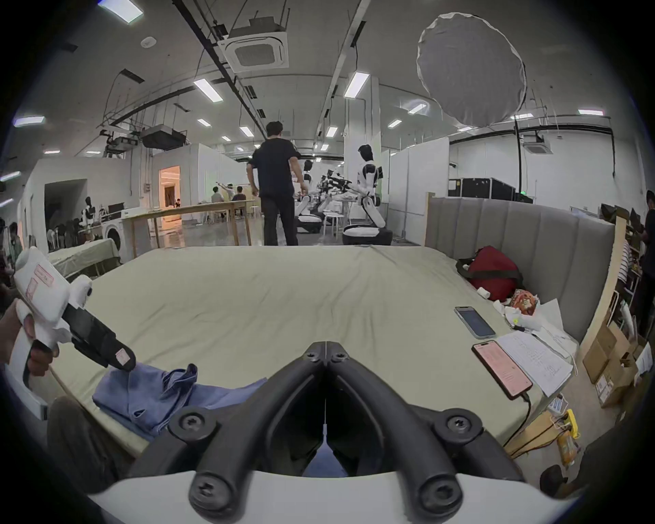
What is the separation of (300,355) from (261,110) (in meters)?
9.09

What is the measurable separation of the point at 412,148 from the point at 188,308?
3662 mm

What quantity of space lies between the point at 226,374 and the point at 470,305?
2.158 feet

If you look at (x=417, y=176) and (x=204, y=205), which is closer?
(x=204, y=205)

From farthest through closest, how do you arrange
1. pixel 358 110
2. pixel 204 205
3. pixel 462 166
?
pixel 462 166 → pixel 358 110 → pixel 204 205

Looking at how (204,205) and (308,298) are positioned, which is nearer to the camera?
(308,298)

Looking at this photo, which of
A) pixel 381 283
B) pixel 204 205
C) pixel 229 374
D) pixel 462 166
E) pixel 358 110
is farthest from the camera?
pixel 462 166

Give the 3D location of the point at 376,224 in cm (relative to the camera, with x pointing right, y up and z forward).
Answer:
(68.7, 54.0, 267.0)

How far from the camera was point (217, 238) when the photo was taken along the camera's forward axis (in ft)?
13.04

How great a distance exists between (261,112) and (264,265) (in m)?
8.66

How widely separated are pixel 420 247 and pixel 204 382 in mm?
1259

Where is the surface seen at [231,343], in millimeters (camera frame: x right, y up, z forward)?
(-197, -166, 343)

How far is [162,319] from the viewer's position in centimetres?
37.4

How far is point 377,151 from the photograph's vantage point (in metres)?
3.20

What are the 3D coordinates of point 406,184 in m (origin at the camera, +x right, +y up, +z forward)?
(1.435, 1.421, 3.156)

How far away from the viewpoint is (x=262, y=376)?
277mm

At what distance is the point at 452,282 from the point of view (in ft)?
2.13

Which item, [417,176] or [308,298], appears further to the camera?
[417,176]

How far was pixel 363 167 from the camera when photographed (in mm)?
2354

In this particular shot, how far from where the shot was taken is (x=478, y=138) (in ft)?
15.70

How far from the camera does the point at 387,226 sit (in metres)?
4.04

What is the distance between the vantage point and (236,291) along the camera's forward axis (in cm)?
56.6

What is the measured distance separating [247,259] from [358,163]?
5.61 meters
